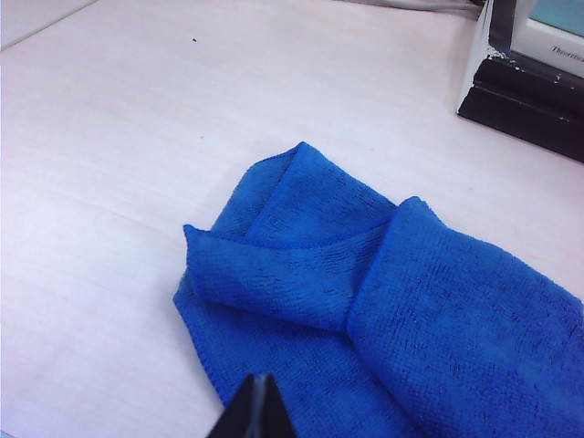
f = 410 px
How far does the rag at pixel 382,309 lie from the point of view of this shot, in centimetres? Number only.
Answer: 18.1
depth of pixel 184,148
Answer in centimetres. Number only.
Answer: 26.3
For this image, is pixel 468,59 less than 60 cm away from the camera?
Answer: Yes.
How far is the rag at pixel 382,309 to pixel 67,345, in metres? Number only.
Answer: 0.134
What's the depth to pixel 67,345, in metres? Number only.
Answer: 0.175
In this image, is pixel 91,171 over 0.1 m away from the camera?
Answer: Yes.
